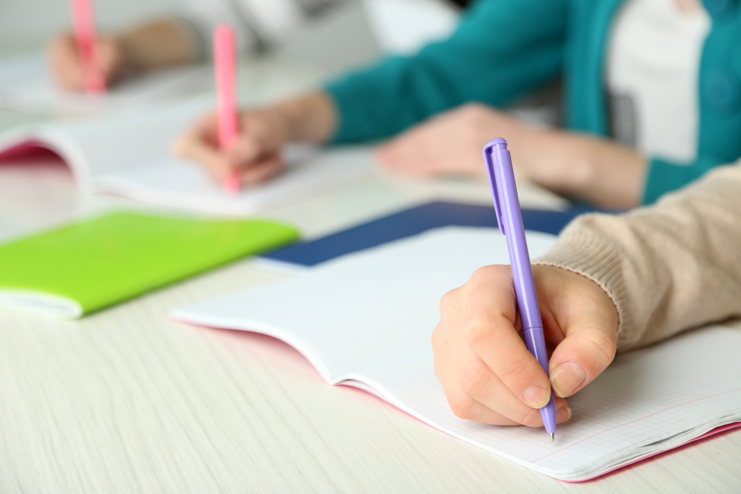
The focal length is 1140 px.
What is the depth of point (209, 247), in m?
0.671
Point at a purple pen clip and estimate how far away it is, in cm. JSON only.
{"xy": [492, 177], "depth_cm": 46.1}
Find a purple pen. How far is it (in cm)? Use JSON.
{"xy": [519, 259], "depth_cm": 46.4}
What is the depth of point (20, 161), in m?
0.921
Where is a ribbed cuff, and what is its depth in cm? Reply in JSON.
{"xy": [593, 265], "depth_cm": 51.0}
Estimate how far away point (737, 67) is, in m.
0.790
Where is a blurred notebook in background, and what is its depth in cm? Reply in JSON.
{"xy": [401, 230], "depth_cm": 69.5}
